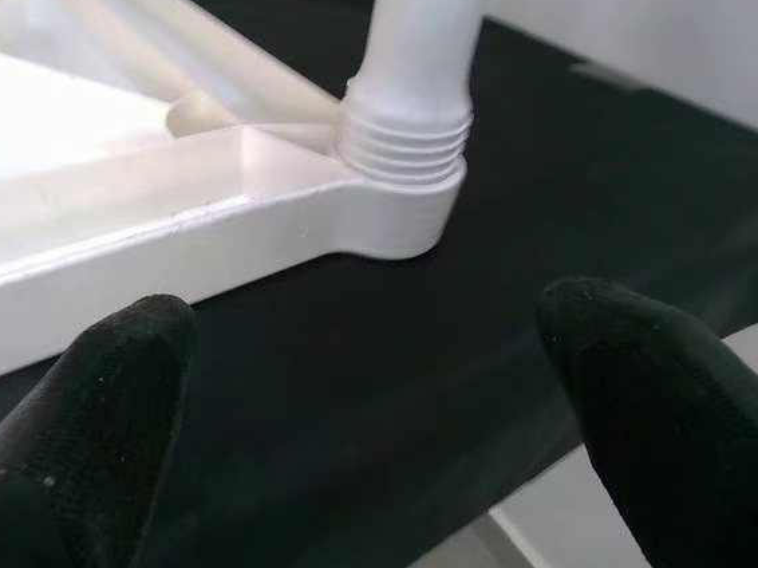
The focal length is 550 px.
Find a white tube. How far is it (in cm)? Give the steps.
Pixel: (405, 106)
Edge pixels: (368, 42), (470, 59)
Apparent size = √((470 − 368)² + (59 − 42)²) = 103 px
True size ≈ 3.8 cm
Depth = focal length × true size ÷ apparent size = 550 × 3.8 ÷ 103 = 20.3 cm
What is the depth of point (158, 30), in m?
0.325
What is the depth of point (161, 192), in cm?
19.8
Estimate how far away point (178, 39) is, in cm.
31.3
